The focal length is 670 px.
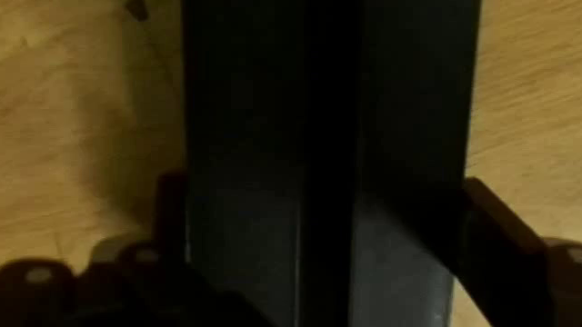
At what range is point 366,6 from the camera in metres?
0.138

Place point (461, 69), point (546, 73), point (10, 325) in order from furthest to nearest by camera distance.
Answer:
point (546, 73) > point (461, 69) > point (10, 325)

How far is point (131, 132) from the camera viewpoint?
0.533 feet

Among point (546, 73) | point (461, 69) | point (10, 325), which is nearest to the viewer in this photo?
point (10, 325)

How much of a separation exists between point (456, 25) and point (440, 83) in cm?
1.2

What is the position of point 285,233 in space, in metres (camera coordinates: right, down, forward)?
(-0.002, 0.016, 0.154)

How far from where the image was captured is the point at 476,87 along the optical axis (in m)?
0.169

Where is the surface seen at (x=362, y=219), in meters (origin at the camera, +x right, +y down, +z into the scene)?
(0.016, 0.013, 0.157)

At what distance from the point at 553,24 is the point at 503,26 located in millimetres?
12

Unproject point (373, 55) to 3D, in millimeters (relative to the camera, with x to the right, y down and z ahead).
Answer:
(17, -23, 142)

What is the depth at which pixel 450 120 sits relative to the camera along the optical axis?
0.151 metres

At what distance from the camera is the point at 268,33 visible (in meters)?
0.136

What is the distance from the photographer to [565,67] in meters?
0.170

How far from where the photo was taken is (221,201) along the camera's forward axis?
0.149 metres

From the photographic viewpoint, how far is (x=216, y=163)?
14.6cm

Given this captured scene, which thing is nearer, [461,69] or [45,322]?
[45,322]

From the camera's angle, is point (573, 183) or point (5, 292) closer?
point (5, 292)

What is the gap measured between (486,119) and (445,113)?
0.084ft

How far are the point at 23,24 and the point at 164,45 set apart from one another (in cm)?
3.4

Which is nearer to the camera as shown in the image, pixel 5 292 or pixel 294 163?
pixel 5 292

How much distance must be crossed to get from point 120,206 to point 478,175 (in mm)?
91

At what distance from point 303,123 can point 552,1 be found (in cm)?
6.7

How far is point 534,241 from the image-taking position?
0.457 feet
